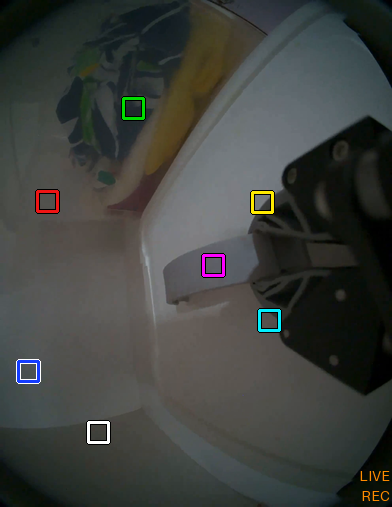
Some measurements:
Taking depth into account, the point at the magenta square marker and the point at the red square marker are 28.9 centimetres apart.
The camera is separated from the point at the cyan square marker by 11.7 centimetres.
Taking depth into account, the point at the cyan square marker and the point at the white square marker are 42.4 centimetres apart.
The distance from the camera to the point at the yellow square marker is 12.2 centimetres.
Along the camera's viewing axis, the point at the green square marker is 16.9 centimetres out.
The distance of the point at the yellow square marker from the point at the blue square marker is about 52.3 centimetres.
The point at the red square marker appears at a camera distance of 26.1 centimetres.
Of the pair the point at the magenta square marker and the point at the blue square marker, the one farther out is the point at the blue square marker.
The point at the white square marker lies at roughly 29.7 centimetres from the camera.
